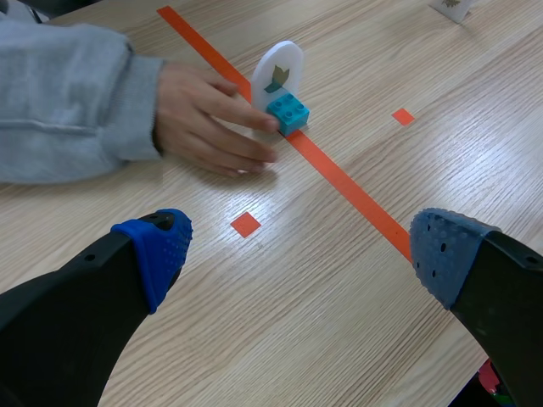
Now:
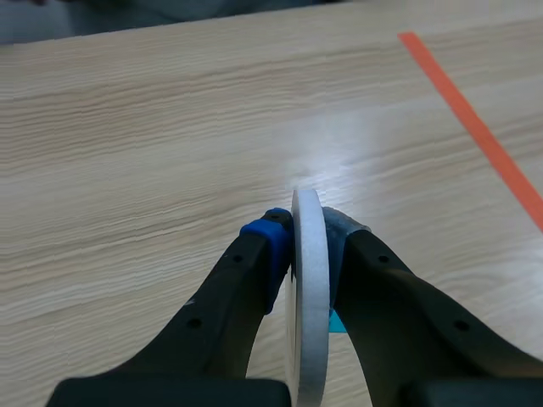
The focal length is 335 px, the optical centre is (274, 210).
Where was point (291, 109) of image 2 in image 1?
hidden
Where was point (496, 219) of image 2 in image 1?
hidden
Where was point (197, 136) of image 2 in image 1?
hidden
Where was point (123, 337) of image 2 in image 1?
out of view
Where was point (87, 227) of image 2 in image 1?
out of view
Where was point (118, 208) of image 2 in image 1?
out of view
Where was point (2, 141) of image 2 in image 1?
out of view
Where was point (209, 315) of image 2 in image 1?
on the gripper
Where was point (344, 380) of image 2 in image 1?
hidden
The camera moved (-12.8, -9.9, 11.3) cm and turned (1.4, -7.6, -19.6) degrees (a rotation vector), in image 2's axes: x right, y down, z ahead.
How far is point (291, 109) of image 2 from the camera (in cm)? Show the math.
In image 1: hidden, so can't triangulate
Depth ≈ 28.3 cm
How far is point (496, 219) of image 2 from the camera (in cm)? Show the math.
In image 1: hidden, so can't triangulate
Depth ≈ 24.7 cm
